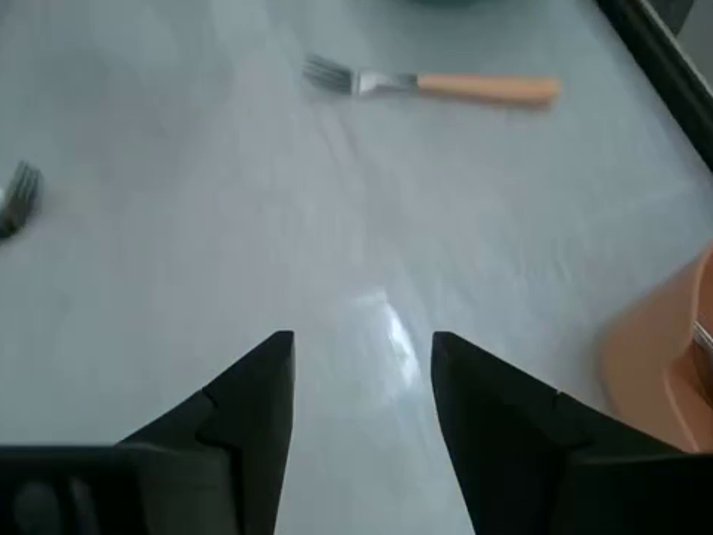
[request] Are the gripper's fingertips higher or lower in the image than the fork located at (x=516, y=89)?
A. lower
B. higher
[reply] A
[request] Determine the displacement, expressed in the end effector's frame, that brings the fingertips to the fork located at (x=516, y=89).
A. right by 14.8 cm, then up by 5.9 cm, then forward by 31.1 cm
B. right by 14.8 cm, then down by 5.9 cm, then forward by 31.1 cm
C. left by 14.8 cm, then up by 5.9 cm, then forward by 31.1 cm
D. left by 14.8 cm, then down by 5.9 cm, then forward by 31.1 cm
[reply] A
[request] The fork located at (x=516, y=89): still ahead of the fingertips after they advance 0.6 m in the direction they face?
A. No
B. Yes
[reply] A
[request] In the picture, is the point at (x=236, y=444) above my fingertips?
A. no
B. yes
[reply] A
